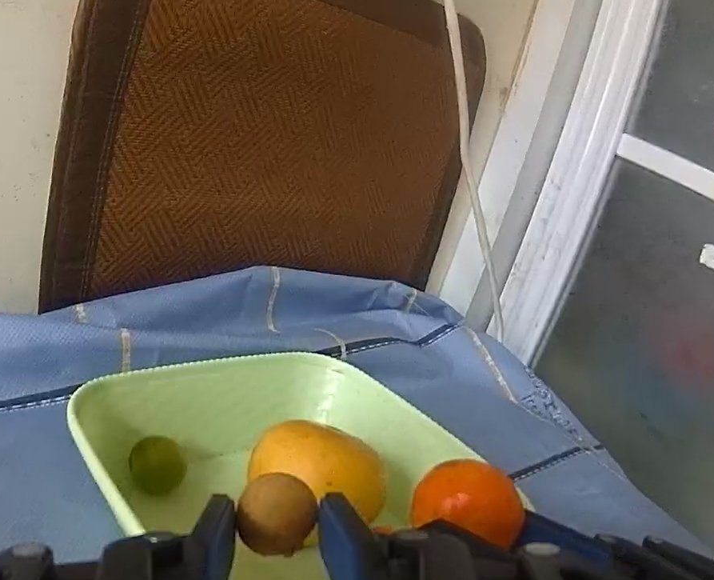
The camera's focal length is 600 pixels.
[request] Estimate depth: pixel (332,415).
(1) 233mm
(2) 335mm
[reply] 2
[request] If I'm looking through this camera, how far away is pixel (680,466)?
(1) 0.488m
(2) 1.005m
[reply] 1
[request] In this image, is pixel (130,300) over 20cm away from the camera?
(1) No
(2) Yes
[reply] 2
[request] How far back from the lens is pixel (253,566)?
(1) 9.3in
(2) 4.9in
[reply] 1
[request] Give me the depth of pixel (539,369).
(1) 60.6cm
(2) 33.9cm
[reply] 1
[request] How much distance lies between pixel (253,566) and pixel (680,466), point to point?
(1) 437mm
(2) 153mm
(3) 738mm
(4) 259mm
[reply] 1
